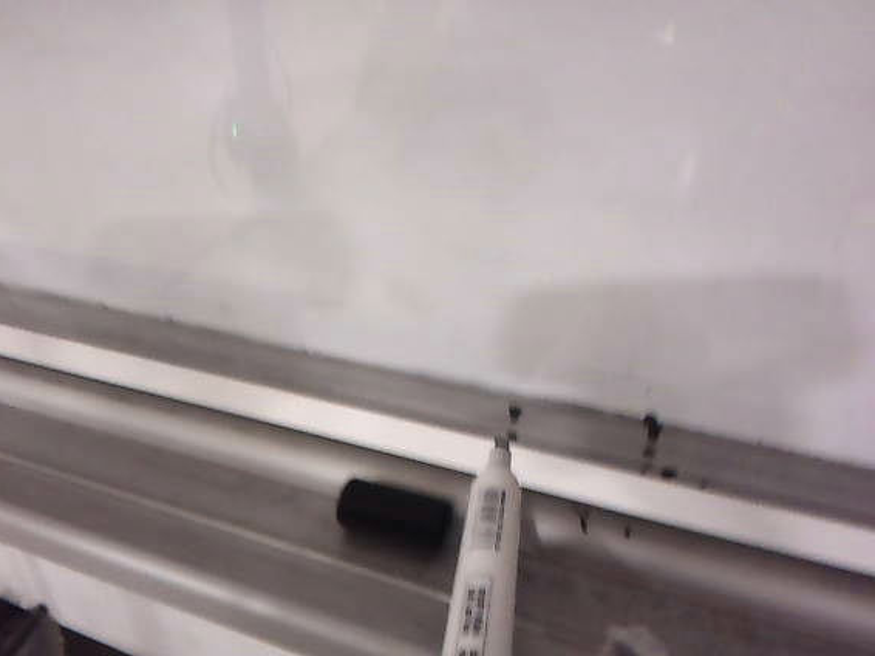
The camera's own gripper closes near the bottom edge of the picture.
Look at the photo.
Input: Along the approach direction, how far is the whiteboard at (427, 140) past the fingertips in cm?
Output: 9.1
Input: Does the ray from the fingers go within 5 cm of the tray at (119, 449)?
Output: no
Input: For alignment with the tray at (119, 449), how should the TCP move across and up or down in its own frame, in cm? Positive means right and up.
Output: [-8.5, -4.2]
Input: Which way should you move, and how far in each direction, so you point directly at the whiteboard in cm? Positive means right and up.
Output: [1.9, 6.7]
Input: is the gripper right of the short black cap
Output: no
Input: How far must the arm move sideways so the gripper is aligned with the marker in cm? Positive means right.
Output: 3.0
